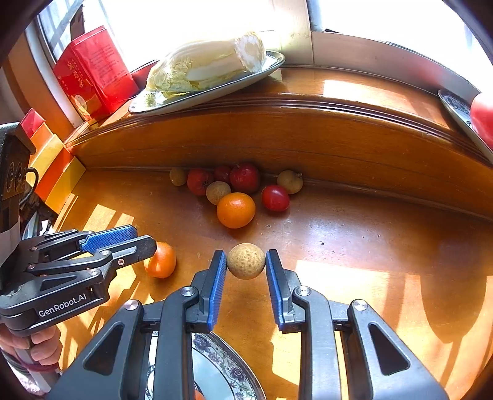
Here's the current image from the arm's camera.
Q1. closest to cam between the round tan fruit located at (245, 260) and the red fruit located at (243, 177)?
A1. the round tan fruit

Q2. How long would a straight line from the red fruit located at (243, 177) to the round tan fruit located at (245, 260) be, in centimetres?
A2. about 9.7 centimetres

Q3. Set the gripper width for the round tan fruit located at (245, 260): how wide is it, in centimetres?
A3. about 2.4 centimetres

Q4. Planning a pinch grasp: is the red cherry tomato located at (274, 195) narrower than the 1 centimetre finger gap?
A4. no

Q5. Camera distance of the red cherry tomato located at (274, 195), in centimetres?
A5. about 17.4 centimetres

